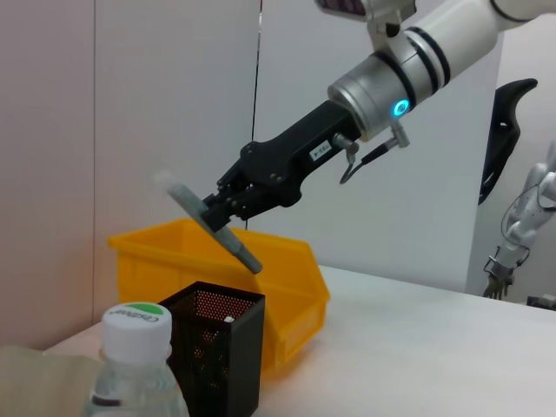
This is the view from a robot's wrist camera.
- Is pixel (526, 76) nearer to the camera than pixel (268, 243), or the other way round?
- Pixel (268, 243)
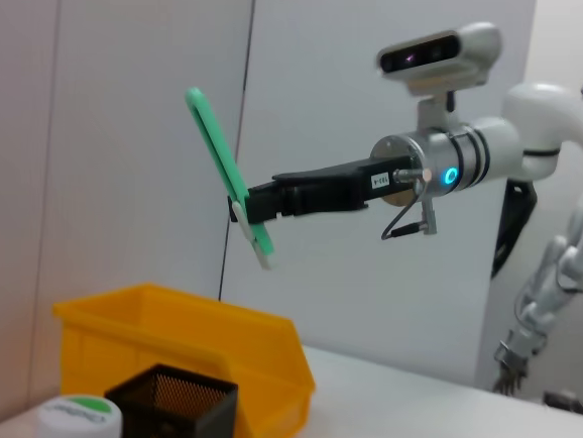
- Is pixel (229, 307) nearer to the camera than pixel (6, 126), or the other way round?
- Pixel (6, 126)
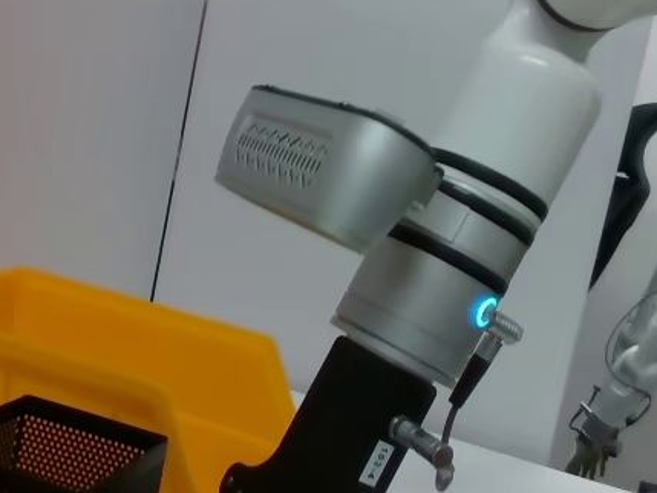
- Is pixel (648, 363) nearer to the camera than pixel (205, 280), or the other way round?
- Pixel (205, 280)
